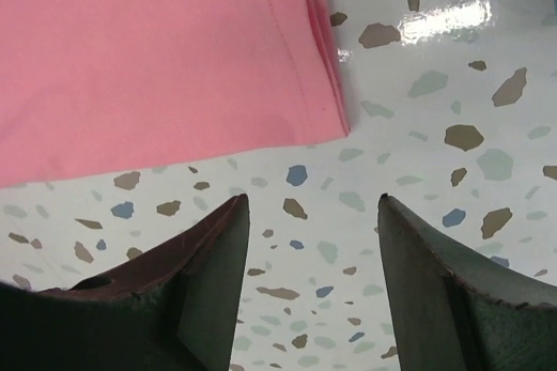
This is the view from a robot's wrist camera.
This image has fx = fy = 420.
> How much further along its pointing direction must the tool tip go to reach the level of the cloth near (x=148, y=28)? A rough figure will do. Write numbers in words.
Four inches.
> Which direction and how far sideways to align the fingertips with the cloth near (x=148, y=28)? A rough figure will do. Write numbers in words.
Left by three inches.
